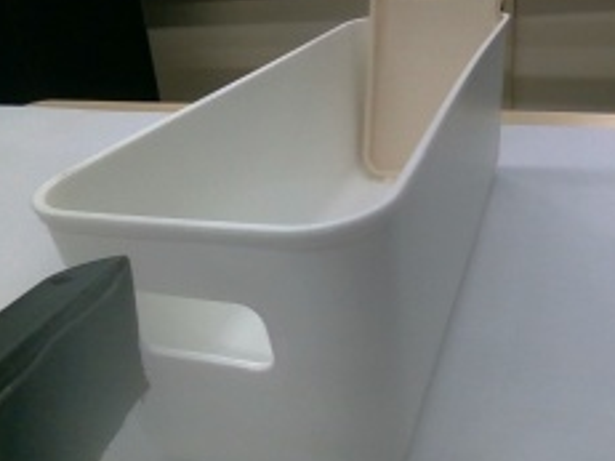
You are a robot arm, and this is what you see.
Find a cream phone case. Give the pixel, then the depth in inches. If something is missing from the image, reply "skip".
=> column 427, row 38, 13.5 inches
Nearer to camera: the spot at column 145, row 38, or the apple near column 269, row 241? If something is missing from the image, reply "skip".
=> skip
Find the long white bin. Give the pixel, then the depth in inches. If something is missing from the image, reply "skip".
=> column 360, row 329, 5.3 inches
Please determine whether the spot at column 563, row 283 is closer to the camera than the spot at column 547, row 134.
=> Yes.
